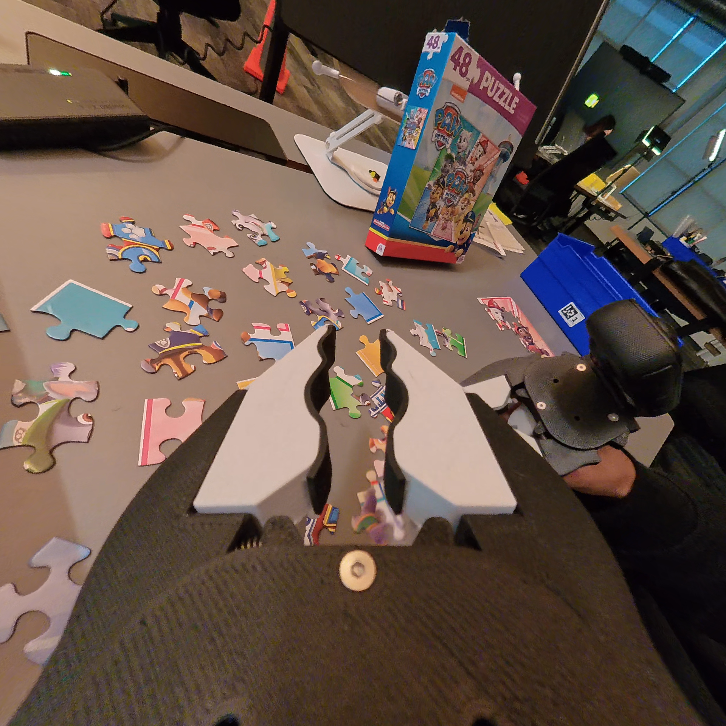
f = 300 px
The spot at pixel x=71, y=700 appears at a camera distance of 4 cm.
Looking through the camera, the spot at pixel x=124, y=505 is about 16 cm away.
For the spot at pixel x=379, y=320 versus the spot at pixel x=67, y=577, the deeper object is the spot at pixel x=379, y=320.
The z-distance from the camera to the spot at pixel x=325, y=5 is 27 cm.
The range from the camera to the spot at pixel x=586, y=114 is 473 cm.
